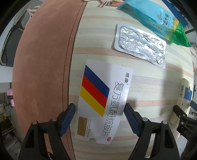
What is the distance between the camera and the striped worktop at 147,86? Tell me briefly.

The striped worktop at 147,86 is at a depth of 10.1cm.

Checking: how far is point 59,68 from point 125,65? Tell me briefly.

A string stretched from point 59,68 to point 125,65 would measure 10.0cm.

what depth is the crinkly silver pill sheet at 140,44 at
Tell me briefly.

In this image, the depth of the crinkly silver pill sheet at 140,44 is roughly 9.8cm.

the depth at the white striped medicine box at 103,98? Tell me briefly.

The white striped medicine box at 103,98 has a depth from the camera of 9.9cm.

